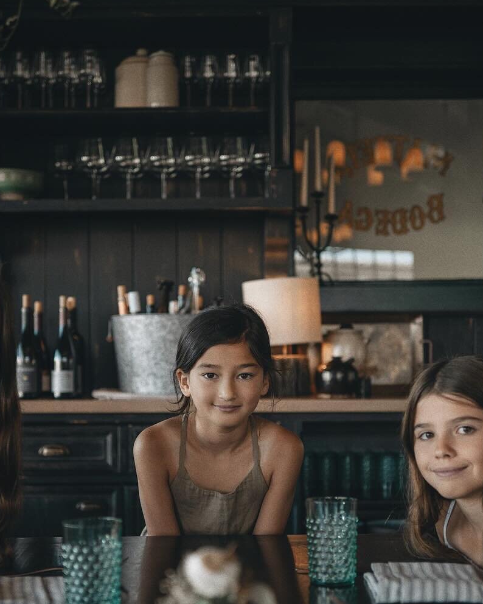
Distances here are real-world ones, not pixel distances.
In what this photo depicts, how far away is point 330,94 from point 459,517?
254 centimetres

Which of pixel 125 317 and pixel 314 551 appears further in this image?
pixel 125 317

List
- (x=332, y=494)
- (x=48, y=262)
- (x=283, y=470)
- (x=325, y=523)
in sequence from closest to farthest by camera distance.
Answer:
(x=325, y=523) → (x=283, y=470) → (x=332, y=494) → (x=48, y=262)

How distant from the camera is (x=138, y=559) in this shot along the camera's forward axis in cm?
147

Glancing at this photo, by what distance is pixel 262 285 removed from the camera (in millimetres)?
3348

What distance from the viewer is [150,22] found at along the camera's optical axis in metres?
3.66

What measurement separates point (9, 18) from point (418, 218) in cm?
180

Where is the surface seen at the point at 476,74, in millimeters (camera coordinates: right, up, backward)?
(976, 940, -3952)

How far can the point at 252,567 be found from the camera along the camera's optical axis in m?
1.42

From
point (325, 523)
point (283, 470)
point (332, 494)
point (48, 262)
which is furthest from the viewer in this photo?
point (48, 262)

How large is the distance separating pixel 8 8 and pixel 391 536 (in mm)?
2662

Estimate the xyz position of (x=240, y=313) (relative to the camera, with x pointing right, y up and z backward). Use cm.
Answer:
(0, -3, -216)

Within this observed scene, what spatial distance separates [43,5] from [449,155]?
5.71ft

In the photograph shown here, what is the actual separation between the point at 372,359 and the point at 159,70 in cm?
146

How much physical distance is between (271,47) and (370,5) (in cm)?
42

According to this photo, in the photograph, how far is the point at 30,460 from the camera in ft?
10.5

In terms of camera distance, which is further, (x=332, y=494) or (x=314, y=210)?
(x=314, y=210)

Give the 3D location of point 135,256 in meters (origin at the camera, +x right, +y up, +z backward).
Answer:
(-0.45, 0.19, -3.91)

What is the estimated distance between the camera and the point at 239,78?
362 cm

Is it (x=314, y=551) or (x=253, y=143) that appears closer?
(x=314, y=551)

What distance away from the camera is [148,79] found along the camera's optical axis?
3.66 metres

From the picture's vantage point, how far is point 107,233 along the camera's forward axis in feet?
12.8

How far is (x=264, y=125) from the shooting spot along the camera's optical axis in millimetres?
3785
